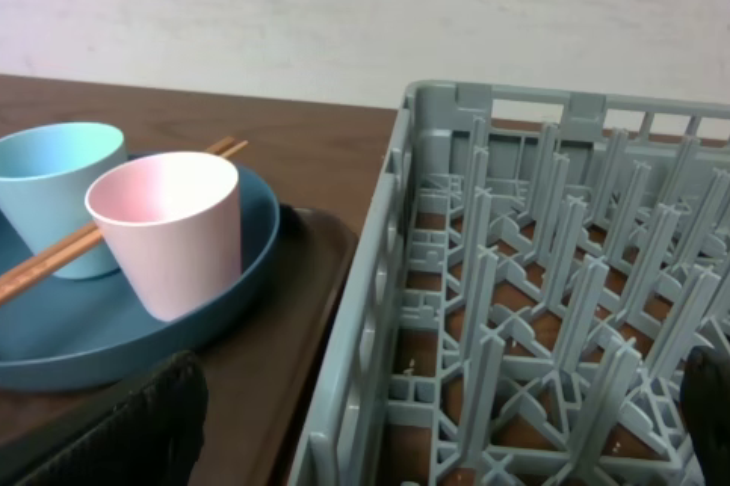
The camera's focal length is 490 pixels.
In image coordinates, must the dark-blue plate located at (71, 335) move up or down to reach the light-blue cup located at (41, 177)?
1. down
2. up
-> 2
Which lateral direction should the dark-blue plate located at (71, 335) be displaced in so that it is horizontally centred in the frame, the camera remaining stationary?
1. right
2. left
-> 1
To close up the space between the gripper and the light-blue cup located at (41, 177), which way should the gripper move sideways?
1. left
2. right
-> 1
